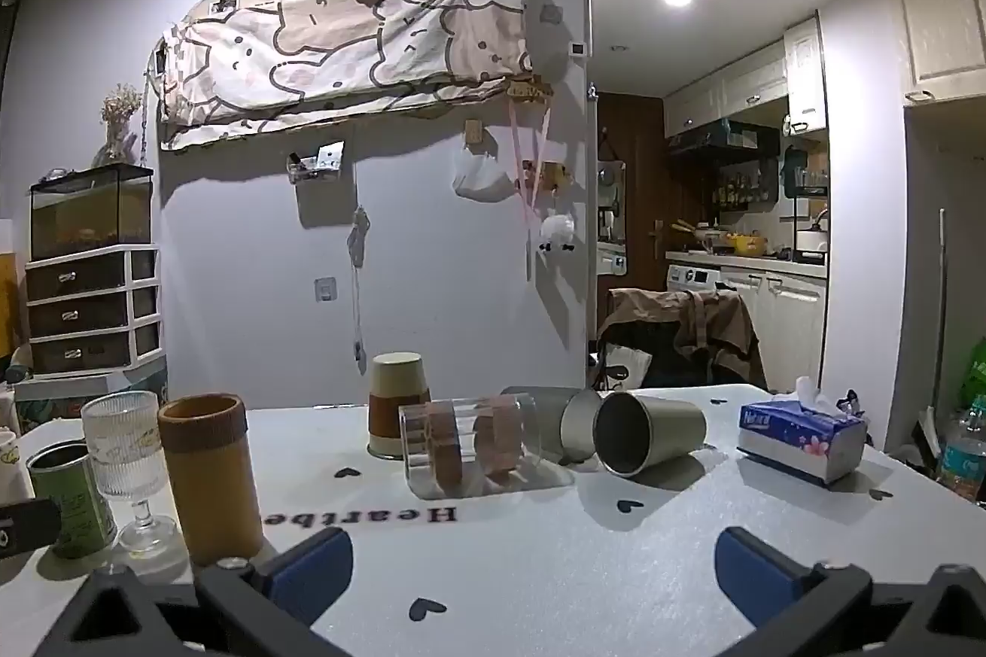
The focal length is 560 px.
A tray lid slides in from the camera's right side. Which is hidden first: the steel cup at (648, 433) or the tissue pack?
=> the tissue pack
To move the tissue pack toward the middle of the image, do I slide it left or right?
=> left
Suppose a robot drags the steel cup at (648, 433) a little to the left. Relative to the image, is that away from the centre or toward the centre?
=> toward the centre
